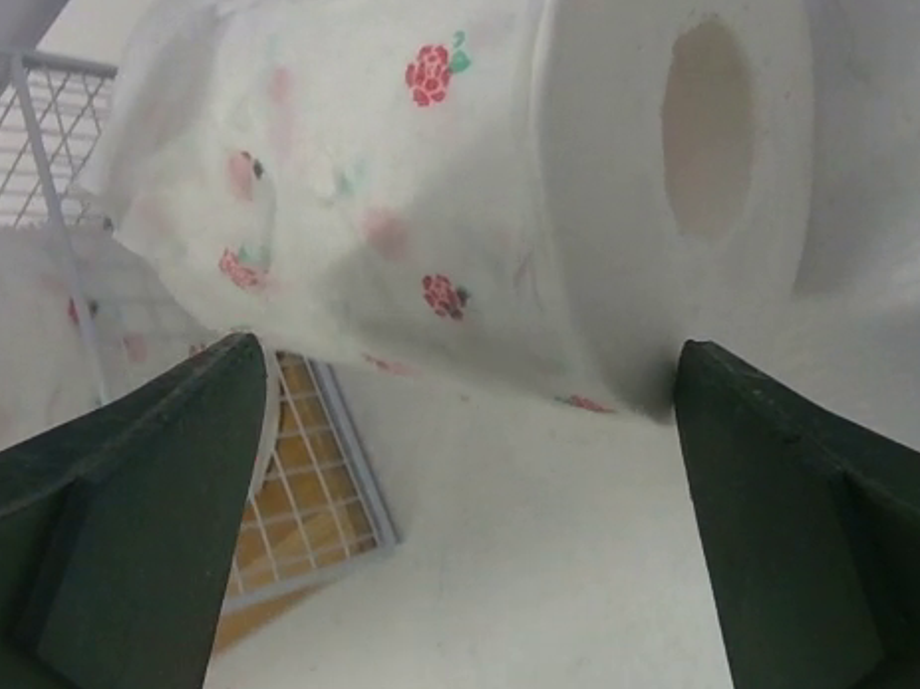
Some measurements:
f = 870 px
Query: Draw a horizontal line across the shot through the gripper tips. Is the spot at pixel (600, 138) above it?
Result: yes
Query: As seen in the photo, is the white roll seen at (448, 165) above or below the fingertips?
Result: above
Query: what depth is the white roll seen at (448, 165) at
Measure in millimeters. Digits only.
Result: 126
